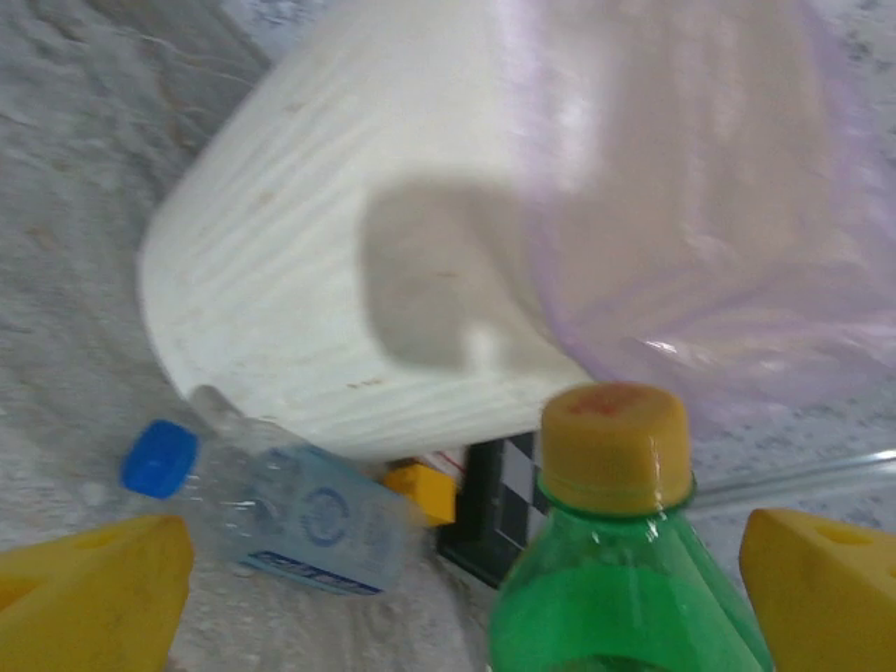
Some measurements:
If the arm must stay on the far side of the green bottle at (620,591) from the blue label at (266,559), which side of the green bottle at (620,591) should it be on, right or left? Right
If you moved straight from the lens to each object at the same pace, which trip, to the blue label at (266,559) or the green bottle at (620,591), would be quicker? The green bottle
If the gripper pulled the blue label at (266,559) sideways toward itself, which way would the blue label at (266,559) slide, right or left, from the camera's view? Right
